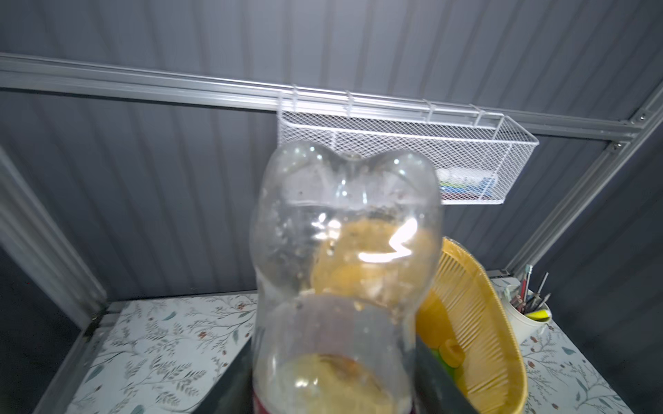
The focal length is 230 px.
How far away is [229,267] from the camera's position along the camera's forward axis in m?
0.568

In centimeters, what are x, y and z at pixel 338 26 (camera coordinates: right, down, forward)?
(1.0, -23.7, 32.5)

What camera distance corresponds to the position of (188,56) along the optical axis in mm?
319

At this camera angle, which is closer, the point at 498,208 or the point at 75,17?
the point at 75,17

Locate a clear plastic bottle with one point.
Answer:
(344, 251)

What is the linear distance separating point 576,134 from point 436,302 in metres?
0.454

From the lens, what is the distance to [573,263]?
0.647m

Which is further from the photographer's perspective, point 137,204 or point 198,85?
point 137,204

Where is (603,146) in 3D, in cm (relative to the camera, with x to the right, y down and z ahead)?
(64.7, -13.5, 55.2)

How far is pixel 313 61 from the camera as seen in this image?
0.347 metres

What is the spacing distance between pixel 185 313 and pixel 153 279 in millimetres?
107

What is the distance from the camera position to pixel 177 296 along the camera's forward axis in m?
0.590

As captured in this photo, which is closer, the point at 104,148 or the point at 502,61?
the point at 104,148

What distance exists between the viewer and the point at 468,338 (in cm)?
34.1

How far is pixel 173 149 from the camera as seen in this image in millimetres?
384

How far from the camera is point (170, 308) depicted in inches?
21.40

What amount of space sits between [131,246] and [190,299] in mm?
176

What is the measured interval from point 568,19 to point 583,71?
115 mm
